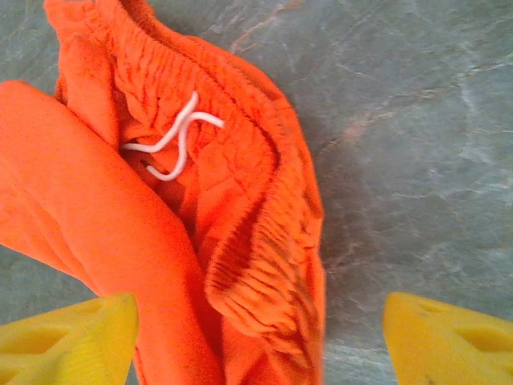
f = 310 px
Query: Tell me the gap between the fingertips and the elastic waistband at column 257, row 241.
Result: Roughly 32 millimeters
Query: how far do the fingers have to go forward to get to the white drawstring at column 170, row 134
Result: Roughly 144 millimeters
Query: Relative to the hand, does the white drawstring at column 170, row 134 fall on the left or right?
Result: Left
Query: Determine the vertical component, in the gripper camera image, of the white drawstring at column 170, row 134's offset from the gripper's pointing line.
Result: Up 12 millimeters
